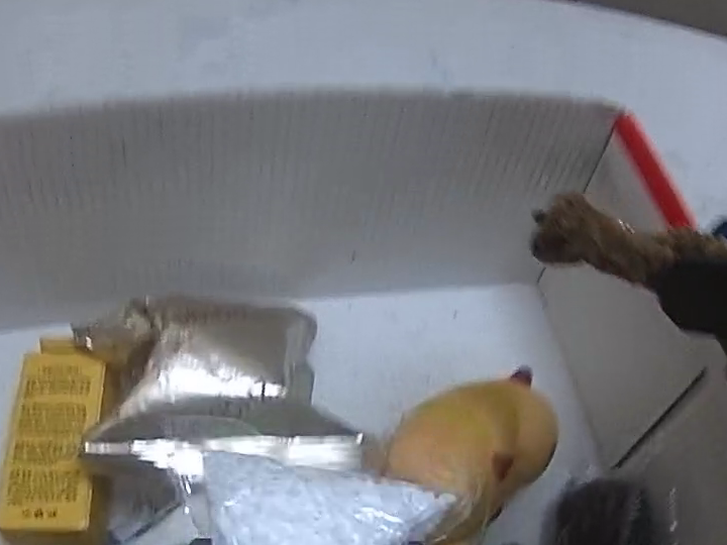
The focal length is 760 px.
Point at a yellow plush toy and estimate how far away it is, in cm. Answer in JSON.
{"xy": [481, 441], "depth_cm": 24.3}
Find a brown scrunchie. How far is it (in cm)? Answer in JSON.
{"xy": [612, 239], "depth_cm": 16.9}
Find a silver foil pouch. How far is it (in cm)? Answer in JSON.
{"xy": [208, 370], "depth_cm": 22.6}
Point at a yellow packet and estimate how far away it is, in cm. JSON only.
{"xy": [52, 451], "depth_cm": 23.5}
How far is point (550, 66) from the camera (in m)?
0.449
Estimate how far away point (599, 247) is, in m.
0.172
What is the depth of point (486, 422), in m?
0.248
